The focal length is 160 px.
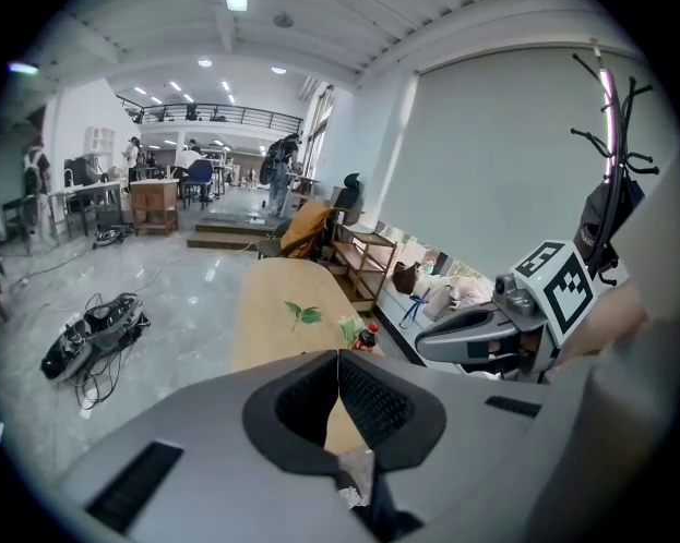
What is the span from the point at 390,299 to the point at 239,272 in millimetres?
1476

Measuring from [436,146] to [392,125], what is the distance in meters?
0.57

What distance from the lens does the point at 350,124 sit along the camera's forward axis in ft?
6.58

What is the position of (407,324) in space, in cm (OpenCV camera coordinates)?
(50.9, 39.9, 117.1)

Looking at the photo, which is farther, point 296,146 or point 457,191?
point 296,146

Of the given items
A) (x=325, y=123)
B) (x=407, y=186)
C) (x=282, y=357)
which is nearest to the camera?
(x=282, y=357)

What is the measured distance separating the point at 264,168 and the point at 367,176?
188.4cm

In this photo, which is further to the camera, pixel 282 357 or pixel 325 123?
pixel 325 123

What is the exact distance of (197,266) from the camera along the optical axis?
1387 millimetres

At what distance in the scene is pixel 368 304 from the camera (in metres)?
1.42

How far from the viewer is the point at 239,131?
11.825 feet

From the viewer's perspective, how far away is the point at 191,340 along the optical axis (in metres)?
0.78

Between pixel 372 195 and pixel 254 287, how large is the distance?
4.982ft

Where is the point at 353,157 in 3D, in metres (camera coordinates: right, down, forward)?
(0.179, -1.525, 1.951)

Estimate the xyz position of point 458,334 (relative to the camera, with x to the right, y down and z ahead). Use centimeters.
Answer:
(12.4, 6.6, 14.7)

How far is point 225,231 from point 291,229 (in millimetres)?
1372

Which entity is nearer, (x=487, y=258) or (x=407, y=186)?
(x=487, y=258)

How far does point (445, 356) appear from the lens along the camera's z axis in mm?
150

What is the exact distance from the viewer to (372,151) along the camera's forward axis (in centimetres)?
157.5

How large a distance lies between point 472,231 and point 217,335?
1821mm

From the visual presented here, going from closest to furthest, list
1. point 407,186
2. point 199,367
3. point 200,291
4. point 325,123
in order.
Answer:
point 199,367 → point 200,291 → point 407,186 → point 325,123

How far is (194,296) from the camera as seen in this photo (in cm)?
107.7

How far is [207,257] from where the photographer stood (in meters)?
1.57
